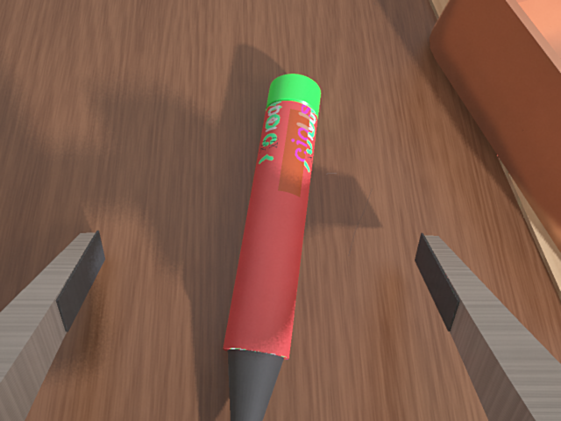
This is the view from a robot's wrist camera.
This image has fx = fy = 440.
- How far off is the marker at [272, 247] from whoever took this picture (inches)? Return JSON.
- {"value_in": 4.8}
- How far is the spot at pixel [369, 161] from me, looking through this camera (inches)? Return JSON.
- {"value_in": 6.2}
- Estimate the distance between the camera and the spot at pixel [133, 235]. Use inches. Return JSON.
- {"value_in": 5.4}
